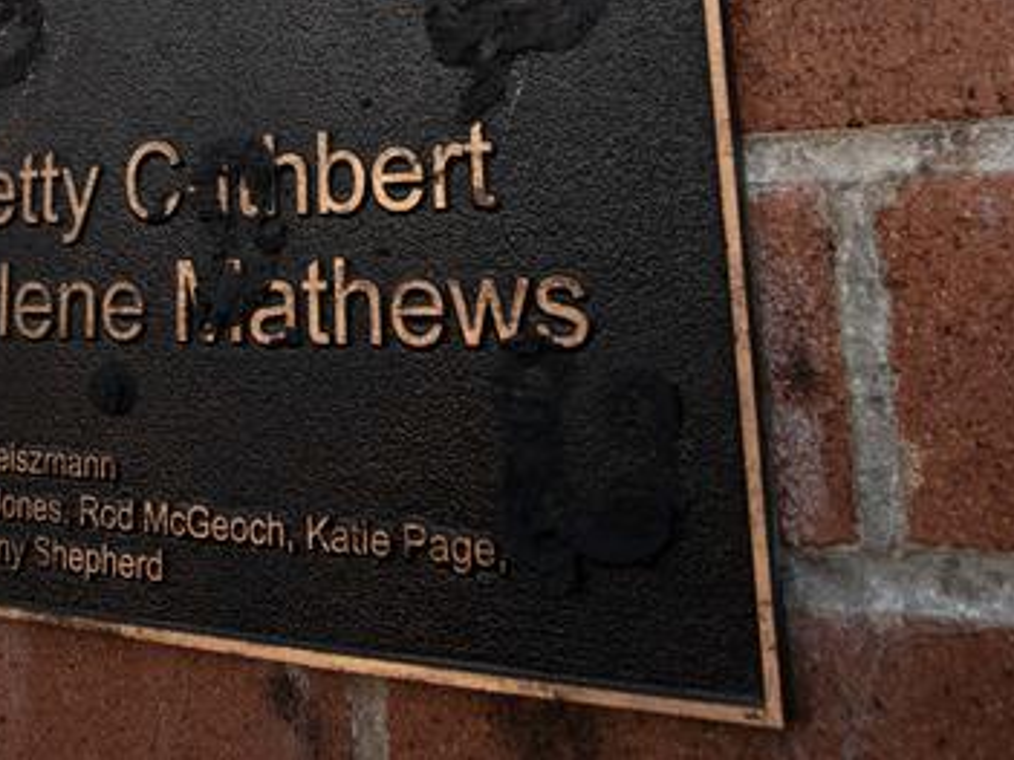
The estimated distance from the red brick at pixel (801,368) to the rectangular plaque at pixel (310,249) is 11.7 cm.
In camera coordinates, the rectangular plaque at pixel (310,249) has a depth of 27.2 cm.
The point at (663,65) appears at a camera distance of 24.5 cm.
The range from the camera to the point at (293,226) is 27.5 cm.
The distance from the camera to the red brick at pixel (801,368) comes out to 23.5 cm.
The camera is separated from the point at (980,273) by 22.5 cm.
From the look of it, the point at (899,299) is 23.0 cm from the camera.
